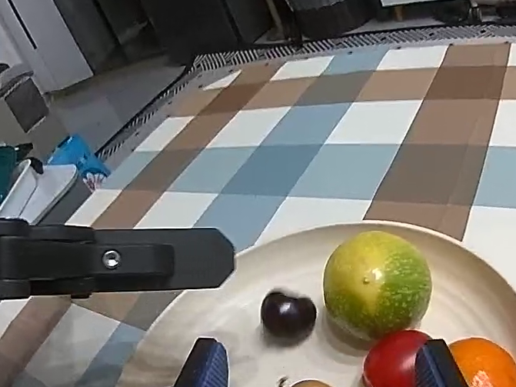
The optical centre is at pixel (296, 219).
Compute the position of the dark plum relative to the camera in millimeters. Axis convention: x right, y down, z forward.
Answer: (-15, 36, 212)
